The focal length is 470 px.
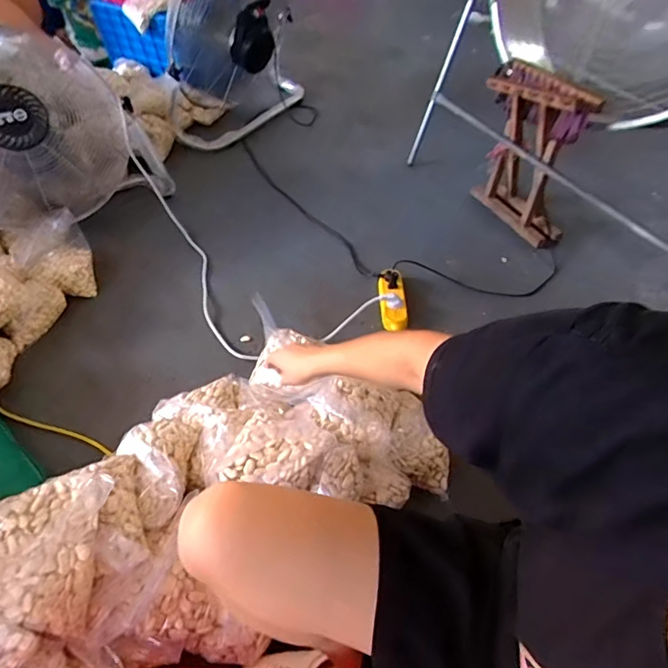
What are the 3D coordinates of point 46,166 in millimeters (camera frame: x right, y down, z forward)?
(-731, -426, 1182)

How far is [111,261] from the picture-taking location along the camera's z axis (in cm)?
126.2

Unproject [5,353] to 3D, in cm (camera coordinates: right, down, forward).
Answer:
(-73.2, 4.3, 103.6)

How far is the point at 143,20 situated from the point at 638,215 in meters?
1.746

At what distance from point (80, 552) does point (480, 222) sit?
113.5 centimetres

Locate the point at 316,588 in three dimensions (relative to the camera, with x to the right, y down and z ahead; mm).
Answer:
(-16, 233, 426)

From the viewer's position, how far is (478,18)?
2.144m

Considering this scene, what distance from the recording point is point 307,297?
1110 mm

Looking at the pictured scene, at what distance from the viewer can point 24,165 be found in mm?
1169

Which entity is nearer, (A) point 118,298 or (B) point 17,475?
(B) point 17,475

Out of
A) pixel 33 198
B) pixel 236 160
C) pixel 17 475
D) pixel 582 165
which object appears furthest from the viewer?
pixel 236 160

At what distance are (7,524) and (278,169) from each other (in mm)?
1189

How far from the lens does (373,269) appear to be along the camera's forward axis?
1.185 meters

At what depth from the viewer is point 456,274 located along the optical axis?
115.7cm

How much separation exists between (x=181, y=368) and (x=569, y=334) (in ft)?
3.062

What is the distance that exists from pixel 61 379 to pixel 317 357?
2.321 feet

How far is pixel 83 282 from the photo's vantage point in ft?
3.859

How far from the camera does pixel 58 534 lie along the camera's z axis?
591 millimetres

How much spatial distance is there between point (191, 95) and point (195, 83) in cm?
8.1

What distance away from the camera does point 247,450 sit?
71.3 centimetres

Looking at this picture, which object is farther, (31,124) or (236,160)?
(236,160)

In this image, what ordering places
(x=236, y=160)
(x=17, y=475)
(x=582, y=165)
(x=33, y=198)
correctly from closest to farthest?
(x=17, y=475) → (x=582, y=165) → (x=33, y=198) → (x=236, y=160)

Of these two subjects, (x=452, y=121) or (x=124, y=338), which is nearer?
(x=124, y=338)
